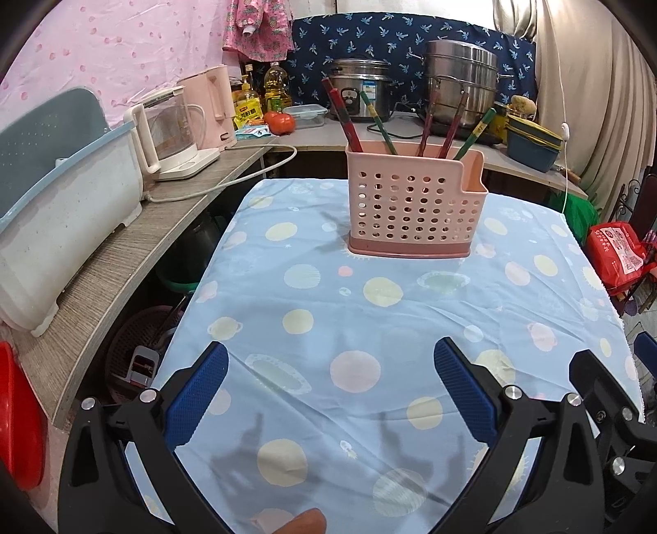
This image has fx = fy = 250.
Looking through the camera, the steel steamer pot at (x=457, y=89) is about 23.4 inches away.
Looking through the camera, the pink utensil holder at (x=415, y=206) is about 11.5 inches away.
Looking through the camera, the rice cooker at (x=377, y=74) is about 28.5 inches away.
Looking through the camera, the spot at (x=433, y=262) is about 13.1 inches away.
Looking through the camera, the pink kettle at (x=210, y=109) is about 20.0 inches away.
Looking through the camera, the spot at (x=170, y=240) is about 12.9 inches away.
